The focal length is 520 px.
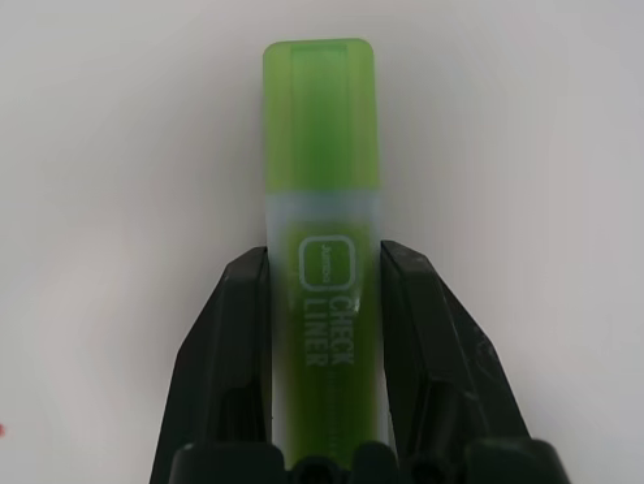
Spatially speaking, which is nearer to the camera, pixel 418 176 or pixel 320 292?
pixel 320 292

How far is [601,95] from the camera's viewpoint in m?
0.14

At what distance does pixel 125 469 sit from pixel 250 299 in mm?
76

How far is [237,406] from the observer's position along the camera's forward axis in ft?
0.26

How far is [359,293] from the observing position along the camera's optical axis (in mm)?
109

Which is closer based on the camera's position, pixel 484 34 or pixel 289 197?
pixel 289 197

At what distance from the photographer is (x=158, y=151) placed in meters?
0.14

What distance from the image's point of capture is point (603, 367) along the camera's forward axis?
0.438 ft

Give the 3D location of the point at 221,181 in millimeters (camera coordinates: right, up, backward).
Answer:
(-28, 17, -142)

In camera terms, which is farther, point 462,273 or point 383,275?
point 462,273

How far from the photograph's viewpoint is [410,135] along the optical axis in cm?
14.1

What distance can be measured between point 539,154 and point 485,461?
9.7 cm

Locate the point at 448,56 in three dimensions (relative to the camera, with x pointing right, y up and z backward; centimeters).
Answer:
(3.4, 5.0, -14.2)

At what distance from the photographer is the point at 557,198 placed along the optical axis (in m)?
0.14

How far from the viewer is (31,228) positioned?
0.14 m

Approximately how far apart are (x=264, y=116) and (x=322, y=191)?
0.071 feet

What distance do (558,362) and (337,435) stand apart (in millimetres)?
64

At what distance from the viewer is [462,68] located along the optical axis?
142mm

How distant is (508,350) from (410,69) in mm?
79

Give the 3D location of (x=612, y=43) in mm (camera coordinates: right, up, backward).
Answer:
(75, 52, -139)

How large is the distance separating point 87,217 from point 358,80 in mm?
86
